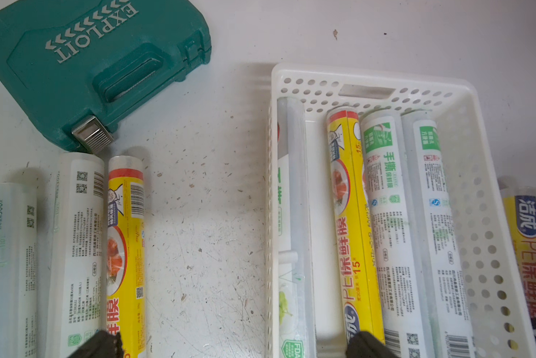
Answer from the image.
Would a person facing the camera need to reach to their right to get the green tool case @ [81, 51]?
Yes.

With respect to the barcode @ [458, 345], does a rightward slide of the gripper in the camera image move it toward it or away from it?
Toward it.

